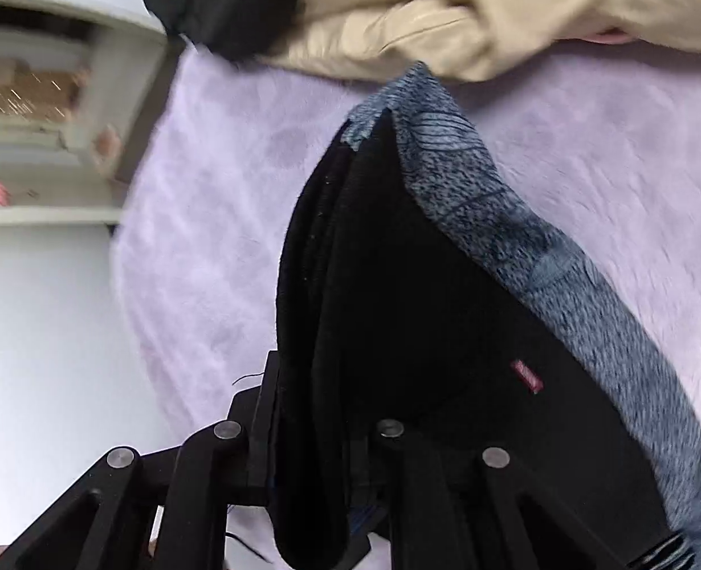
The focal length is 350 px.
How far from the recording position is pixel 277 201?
251 mm

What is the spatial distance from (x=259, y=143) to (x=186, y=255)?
13.7 centimetres

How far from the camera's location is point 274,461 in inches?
2.75

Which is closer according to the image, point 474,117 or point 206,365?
point 474,117

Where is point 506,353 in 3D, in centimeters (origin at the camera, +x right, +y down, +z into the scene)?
(8.2, 3.6, 16.9)

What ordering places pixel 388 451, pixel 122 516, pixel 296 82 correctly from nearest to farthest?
pixel 122 516
pixel 388 451
pixel 296 82

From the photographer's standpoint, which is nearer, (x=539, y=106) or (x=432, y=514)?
(x=432, y=514)

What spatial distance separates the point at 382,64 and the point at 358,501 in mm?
189

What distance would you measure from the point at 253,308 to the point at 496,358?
185 millimetres

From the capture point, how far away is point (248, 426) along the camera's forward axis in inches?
3.15

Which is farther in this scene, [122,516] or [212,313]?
[212,313]

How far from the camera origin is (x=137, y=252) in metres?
0.37

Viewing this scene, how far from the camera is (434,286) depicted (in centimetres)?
16.5

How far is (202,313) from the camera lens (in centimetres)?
30.9

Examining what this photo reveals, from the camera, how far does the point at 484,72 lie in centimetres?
13.4

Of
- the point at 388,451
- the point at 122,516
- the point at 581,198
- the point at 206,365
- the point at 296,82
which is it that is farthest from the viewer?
the point at 206,365

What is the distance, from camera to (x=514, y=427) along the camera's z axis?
171 mm

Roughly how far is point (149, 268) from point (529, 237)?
14.85 inches

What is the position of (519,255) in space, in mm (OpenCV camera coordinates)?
(81, -13, 154)

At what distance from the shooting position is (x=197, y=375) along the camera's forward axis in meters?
0.32

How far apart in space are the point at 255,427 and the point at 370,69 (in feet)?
0.61

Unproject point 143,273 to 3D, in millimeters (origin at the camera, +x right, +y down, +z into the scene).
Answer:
(-245, -12, 365)

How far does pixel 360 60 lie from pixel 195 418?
0.36 metres
